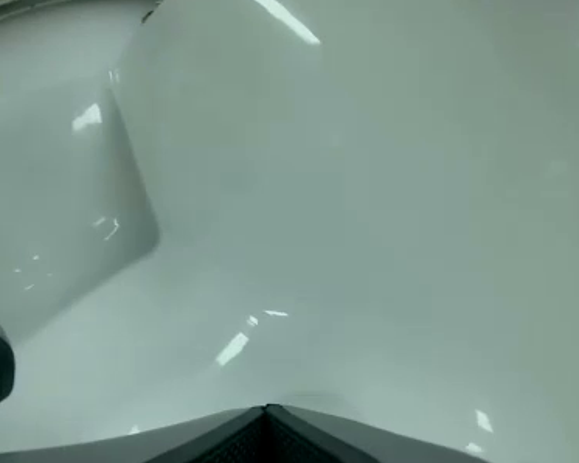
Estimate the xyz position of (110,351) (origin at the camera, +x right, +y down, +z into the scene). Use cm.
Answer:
(-36.8, 22.7, 35.8)

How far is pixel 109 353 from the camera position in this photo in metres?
0.36

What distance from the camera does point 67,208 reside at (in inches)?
16.10

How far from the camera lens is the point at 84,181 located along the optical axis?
17.28 inches

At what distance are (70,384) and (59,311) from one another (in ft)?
0.57

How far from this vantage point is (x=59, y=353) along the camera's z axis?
333 mm

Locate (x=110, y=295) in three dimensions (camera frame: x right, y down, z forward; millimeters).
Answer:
(-382, 119, 408)

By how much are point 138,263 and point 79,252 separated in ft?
0.47

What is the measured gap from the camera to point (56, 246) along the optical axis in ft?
1.25

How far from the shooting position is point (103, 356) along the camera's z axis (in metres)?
0.35

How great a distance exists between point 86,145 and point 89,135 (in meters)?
0.03

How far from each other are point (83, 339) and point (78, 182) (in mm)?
353

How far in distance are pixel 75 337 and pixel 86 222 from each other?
25.8 centimetres

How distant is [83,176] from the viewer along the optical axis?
437 mm

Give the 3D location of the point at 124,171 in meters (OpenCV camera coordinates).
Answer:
(-0.374, -0.158, 0.487)

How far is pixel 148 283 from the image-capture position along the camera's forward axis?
43.8 centimetres

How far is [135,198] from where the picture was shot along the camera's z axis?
19.26 inches
